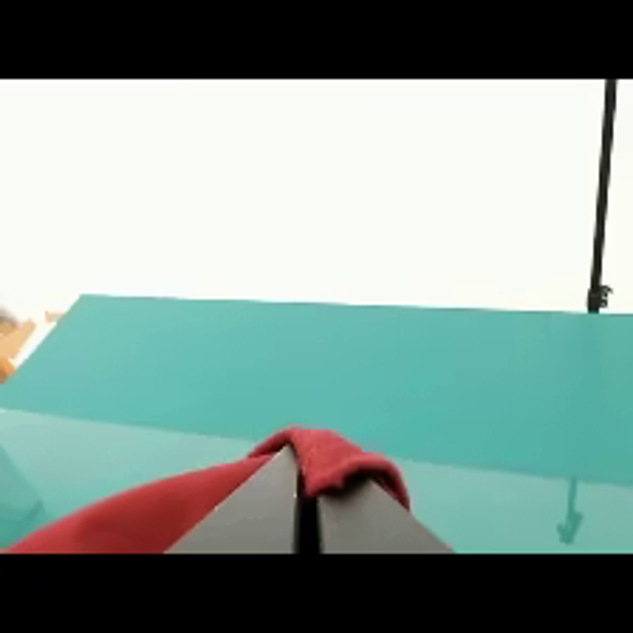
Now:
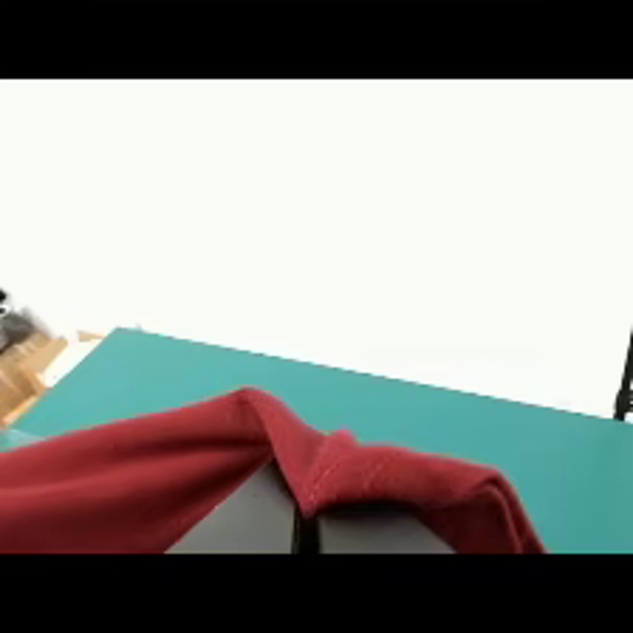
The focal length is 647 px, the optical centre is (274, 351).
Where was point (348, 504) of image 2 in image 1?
on the gripper
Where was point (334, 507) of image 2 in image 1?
on the gripper
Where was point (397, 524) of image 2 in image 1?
on the gripper
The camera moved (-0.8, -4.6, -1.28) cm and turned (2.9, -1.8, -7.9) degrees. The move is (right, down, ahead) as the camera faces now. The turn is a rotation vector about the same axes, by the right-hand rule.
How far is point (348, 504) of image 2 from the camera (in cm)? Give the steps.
In image 1: it moves with the camera, so can't triangulate
Depth by eye ≈ 12.3 cm
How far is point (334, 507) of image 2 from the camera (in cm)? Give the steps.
In image 1: it moves with the camera, so can't triangulate
Depth by eye ≈ 12.4 cm
